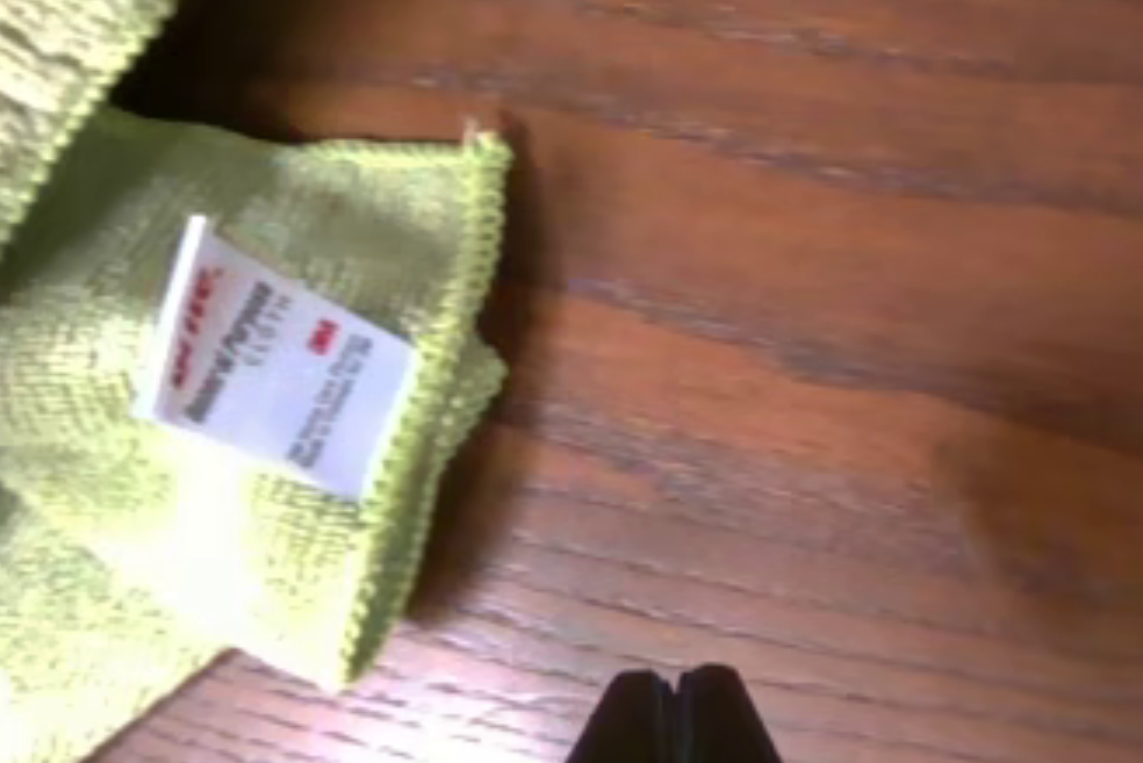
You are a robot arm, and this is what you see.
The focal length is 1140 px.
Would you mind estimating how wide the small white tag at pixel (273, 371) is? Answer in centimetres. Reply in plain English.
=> Width-wise, the small white tag at pixel (273, 371) comes in at 2.0 centimetres.
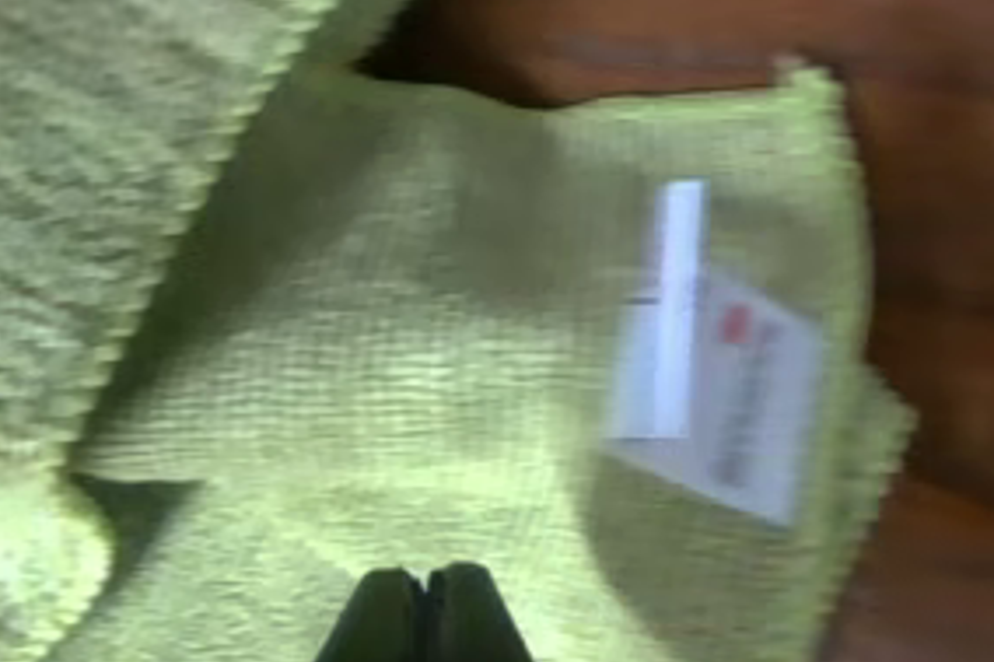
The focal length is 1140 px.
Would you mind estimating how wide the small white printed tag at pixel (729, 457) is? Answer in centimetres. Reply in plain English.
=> Width-wise, the small white printed tag at pixel (729, 457) comes in at 2.1 centimetres.
